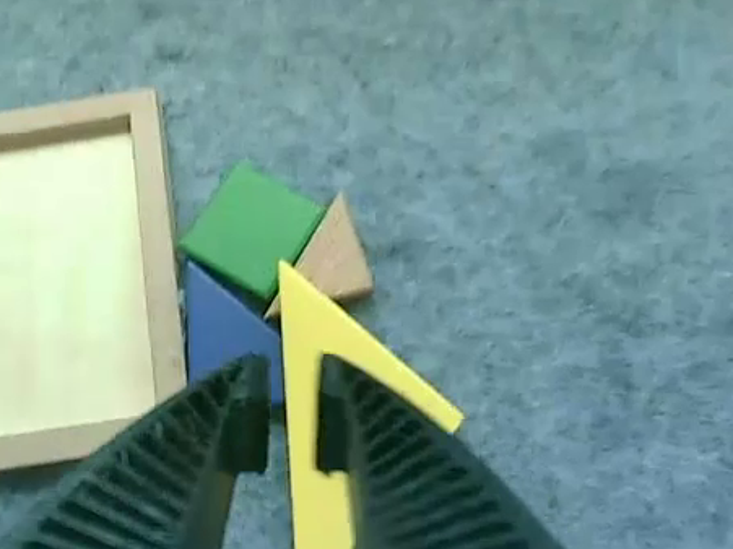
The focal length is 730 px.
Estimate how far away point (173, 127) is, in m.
0.24
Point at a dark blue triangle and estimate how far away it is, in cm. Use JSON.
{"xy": [218, 320], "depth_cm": 21.9}
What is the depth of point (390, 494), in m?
0.09
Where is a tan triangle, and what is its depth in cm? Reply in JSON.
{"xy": [340, 265], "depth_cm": 21.6}
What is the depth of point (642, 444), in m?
0.20
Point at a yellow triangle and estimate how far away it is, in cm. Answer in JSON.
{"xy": [312, 330], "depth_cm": 20.6}
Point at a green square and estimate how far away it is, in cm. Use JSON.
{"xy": [252, 229], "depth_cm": 22.3}
